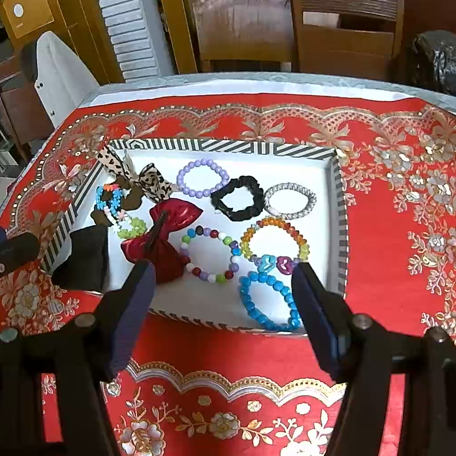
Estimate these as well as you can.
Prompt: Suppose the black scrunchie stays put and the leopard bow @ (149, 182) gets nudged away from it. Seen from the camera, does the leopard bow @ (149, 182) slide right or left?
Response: Left

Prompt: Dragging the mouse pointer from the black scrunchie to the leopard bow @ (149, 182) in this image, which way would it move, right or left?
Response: Left

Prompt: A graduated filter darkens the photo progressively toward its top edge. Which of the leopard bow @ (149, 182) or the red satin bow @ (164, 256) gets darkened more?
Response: The leopard bow

